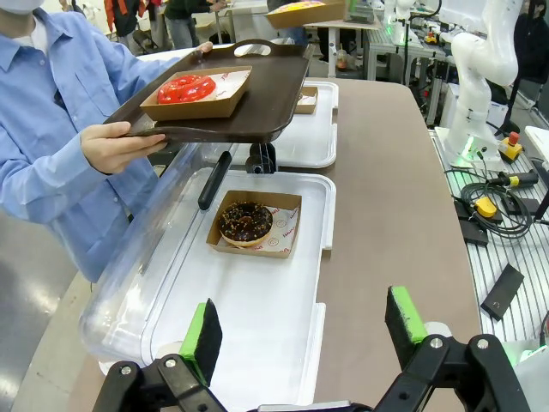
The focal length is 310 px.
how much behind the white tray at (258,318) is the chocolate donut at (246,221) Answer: About 12cm.
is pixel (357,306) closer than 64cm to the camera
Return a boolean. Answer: True
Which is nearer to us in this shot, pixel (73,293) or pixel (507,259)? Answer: It's pixel (507,259).
